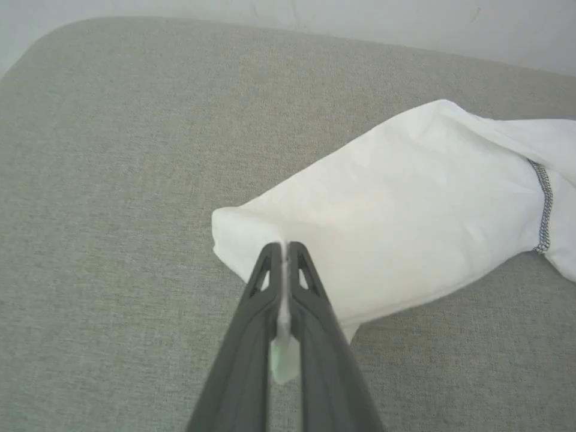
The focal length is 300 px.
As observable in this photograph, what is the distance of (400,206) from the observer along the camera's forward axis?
0.658 ft

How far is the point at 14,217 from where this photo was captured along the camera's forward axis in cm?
20.3

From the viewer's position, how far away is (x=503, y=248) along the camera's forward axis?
0.628 ft

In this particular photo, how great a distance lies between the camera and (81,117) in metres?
0.25

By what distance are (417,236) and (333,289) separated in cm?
6.7

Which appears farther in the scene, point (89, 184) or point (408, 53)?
point (408, 53)

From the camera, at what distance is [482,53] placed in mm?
454

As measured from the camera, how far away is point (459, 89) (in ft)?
0.97

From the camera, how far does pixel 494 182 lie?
208 millimetres

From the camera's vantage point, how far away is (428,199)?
20.3 cm

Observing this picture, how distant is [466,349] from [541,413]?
0.06 m

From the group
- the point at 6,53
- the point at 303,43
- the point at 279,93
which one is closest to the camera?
the point at 279,93

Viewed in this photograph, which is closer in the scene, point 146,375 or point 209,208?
point 146,375

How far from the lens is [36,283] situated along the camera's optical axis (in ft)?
0.60

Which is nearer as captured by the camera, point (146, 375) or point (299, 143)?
point (146, 375)

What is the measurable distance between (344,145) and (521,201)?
0.439ft

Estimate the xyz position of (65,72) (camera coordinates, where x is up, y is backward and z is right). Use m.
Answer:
(0.141, -0.285, -0.220)

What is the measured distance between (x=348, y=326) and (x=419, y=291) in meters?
0.05

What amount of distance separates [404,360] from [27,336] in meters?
0.22

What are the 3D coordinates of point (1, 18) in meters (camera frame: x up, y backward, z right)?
(0.333, -0.466, -0.483)

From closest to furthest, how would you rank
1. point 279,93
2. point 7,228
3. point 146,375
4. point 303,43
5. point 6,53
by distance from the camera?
1. point 146,375
2. point 7,228
3. point 279,93
4. point 303,43
5. point 6,53

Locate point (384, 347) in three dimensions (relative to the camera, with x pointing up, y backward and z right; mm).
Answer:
(-76, -171, 56)

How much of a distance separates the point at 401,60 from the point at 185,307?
12.97 inches
